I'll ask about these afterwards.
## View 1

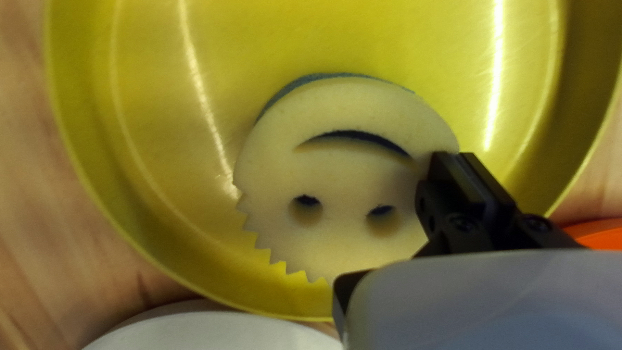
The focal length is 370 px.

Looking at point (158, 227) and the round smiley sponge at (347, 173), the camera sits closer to the round smiley sponge at (347, 173).
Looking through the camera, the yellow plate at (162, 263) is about 19.5 centimetres away.
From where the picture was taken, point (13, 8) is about 16.6 centimetres away.
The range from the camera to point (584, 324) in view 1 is 6.4 centimetres.
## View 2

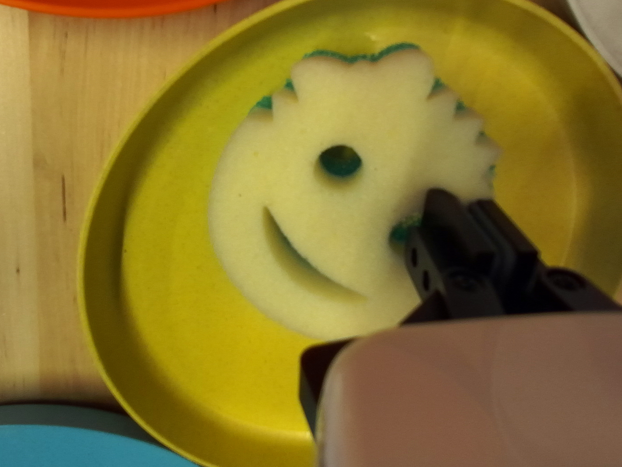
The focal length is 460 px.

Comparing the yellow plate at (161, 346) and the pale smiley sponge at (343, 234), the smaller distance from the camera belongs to the pale smiley sponge.
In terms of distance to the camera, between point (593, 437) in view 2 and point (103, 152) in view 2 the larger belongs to point (103, 152) in view 2.
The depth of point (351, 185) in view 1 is 15.9 centimetres.
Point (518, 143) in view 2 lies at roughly 21.4 centimetres from the camera.
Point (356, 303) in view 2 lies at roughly 16.8 centimetres from the camera.
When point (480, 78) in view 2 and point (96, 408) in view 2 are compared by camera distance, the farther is point (96, 408) in view 2.
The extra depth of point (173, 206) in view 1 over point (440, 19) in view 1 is 3.2 centimetres.
